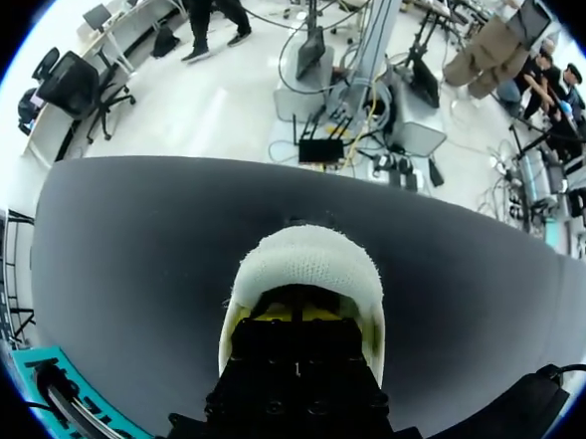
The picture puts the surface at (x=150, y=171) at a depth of 20 cm.
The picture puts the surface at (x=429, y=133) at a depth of 70 cm.
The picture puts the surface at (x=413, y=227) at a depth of 17 cm.
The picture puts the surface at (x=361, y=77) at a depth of 69 cm.
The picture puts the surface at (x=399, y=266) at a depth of 16 cm.
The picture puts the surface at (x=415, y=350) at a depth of 14 cm.
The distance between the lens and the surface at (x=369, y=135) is 86 cm.
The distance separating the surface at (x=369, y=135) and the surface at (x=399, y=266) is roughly 85 cm.
